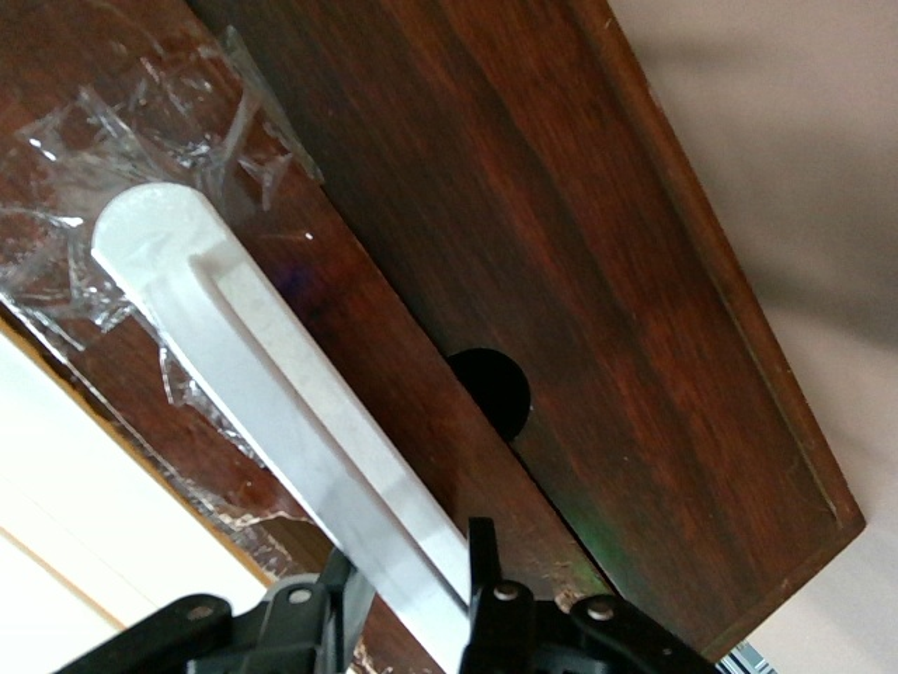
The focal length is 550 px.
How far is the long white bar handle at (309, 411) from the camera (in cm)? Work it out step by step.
Real size ≈ 2.7 cm
Endpoints: (258, 454), (346, 382)
Size in pixels = √((346 − 258)² + (454 − 382)²) = 114 px
Depth = focal length × real size ÷ size in pixels = 550 × 2.7 ÷ 114 = 13.0 cm
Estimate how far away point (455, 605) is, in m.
0.147
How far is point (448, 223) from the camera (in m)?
0.183
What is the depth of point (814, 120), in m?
0.156
